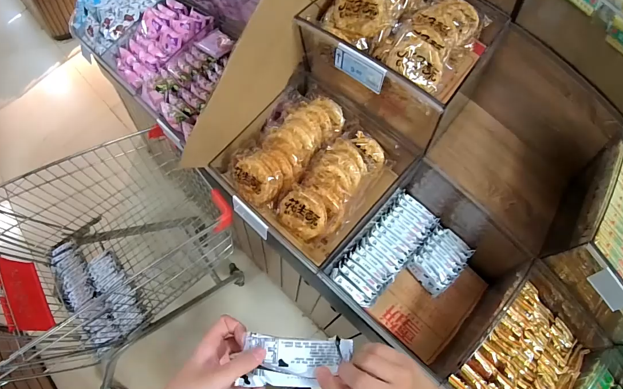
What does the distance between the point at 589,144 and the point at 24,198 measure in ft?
4.379

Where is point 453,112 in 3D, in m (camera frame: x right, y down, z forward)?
(0.318, -0.180, 0.722)

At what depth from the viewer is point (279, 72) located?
25.76 inches

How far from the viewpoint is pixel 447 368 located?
0.552 metres

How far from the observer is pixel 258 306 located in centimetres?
133.7

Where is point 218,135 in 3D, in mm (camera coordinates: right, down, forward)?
(-172, -111, 639)

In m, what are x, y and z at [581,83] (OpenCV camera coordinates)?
(0.548, -0.215, 0.522)

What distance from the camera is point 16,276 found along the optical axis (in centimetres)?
64.4

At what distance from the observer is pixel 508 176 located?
2.170 feet

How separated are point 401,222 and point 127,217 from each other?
31.57 inches

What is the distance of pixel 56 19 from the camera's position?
1.851 metres

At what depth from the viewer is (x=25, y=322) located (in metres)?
0.586

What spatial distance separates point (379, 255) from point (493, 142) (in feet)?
1.149

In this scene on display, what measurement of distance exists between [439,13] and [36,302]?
1.116 m

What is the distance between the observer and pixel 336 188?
0.650m

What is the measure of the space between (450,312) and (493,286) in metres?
0.121

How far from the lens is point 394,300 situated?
0.701 meters
